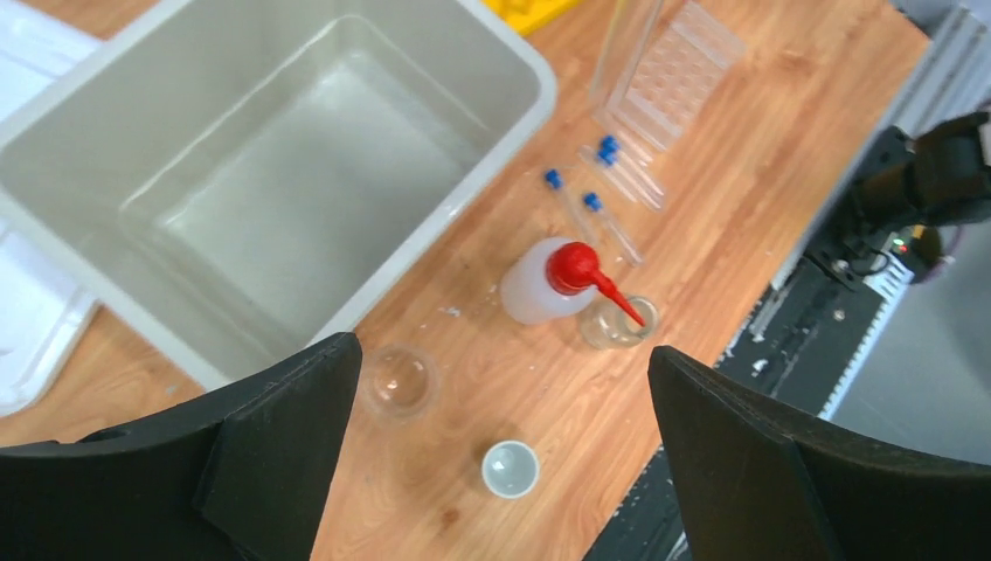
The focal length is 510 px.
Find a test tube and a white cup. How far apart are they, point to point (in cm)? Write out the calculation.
Test tube: pixel (593, 203), depth ~ 47.9 cm
White cup: pixel (511, 466), depth ~ 41.4 cm
Difference across the image ~ 23.9 cm
Depth difference = 47.9 - 41.4 = 6.5 cm
Total distance = sqrt(difference across the image**2 + depth difference**2) = sqrt(23.9**2 + 6.5**2) = 24.8 cm
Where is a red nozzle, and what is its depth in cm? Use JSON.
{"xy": [573, 263], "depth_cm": 32.0}
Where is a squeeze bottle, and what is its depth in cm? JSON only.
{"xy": [548, 285], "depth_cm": 34.9}
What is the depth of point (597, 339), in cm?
44.5
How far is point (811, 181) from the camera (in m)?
0.538
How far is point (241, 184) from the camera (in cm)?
42.6
